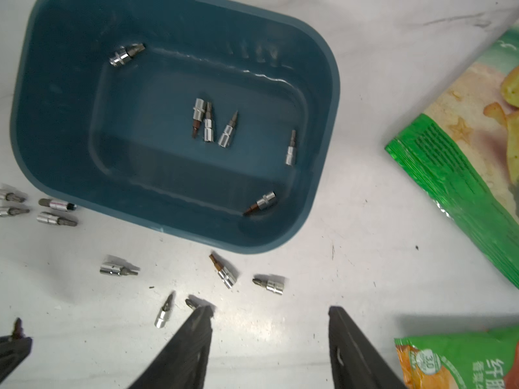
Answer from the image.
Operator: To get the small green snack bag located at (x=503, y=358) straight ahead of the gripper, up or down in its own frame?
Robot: Down
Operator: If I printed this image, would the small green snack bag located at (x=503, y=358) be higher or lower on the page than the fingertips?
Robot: Lower
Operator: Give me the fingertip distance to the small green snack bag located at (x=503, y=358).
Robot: Approximately 252 mm
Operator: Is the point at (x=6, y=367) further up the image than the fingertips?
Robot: No
